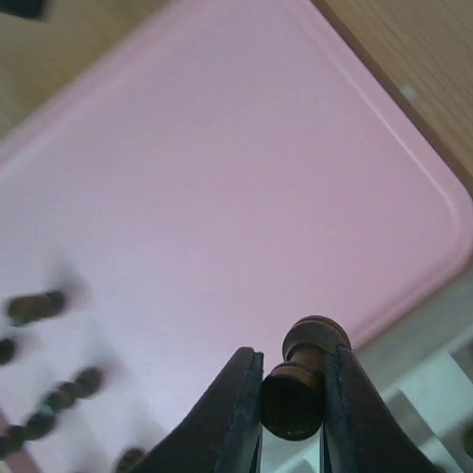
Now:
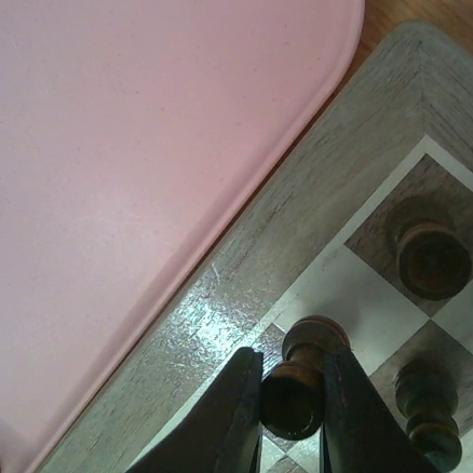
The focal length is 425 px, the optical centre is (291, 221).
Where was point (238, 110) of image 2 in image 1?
[391, 266]
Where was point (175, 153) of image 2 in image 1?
[348, 280]
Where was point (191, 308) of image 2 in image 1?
hidden
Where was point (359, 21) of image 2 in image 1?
[470, 244]
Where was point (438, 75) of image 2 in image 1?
out of view
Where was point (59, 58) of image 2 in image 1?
[294, 211]
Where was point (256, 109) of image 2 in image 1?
[401, 268]
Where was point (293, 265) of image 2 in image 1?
[418, 358]
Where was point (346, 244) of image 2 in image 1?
[449, 353]
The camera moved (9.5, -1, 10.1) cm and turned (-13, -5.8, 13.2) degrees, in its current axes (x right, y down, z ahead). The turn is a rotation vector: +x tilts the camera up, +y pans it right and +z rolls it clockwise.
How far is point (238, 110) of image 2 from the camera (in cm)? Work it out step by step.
Match in image 1: (391, 266)
Lens distortion: small
Corrected for the turn = (391, 266) rotated by (13, 5.8, -13.2) degrees = (435, 140)
Parallax in x = 435 - 238 = 197 px
Pixels from centre = 435 - 291 = 144 px
Depth = (focal length * move right - pixels from centre * move ahead) / parallax = (425 * 9.5 - 144 * 10.1) / 197 = (4037.5 - 1454.4) / 197 = 2583.1 / 197 = 13.1 cm
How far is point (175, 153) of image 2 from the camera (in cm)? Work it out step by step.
Match in image 1: (348, 280)
Lens distortion: small
Corrected for the turn = (348, 280) rotated by (13, 5.8, -13.2) degrees = (393, 164)
Parallax in x = 393 - 175 = 218 px
Pixels from centre = 393 - 291 = 102 px
Depth = (focal length * move right - pixels from centre * move ahead) / parallax = (425 * 9.5 - 102 * 10.1) / 218 = (4037.5 - 1030.2) / 218 = 3007.3 / 218 = 13.8 cm
